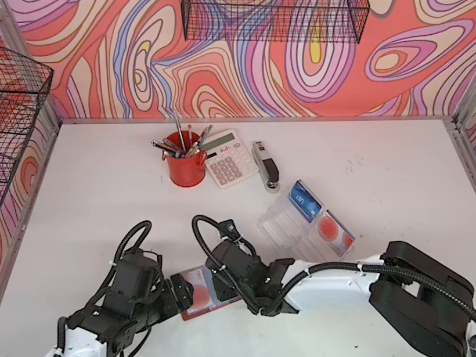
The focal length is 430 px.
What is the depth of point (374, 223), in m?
1.034
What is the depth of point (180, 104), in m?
1.244
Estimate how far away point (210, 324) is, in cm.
86.8
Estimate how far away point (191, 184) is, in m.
1.100
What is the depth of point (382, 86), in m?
1.206
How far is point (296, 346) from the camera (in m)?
0.838
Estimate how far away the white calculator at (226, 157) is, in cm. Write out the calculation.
Edge pixels: (213, 131), (239, 183)
True size: about 16.0 cm
Size in the image = sqrt((239 - 213)^2 + (183 - 131)^2) = 58 px
Depth = focal length * true size / size in the image = 430 * 16.0 / 58 = 118.6 cm
